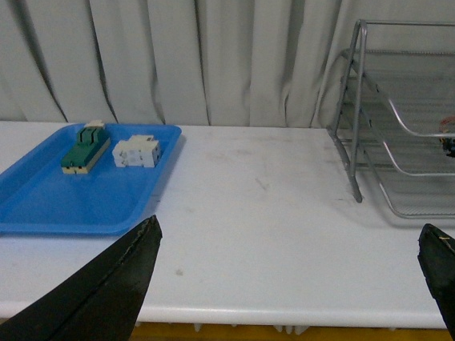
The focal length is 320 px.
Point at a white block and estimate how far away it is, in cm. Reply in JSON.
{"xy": [137, 152], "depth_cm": 58.8}
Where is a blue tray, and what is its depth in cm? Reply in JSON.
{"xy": [80, 189], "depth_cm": 54.6}
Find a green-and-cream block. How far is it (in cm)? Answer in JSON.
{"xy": [85, 149], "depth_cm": 60.0}
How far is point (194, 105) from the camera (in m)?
0.73
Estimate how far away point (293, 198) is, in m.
0.53
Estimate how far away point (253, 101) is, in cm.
71.9
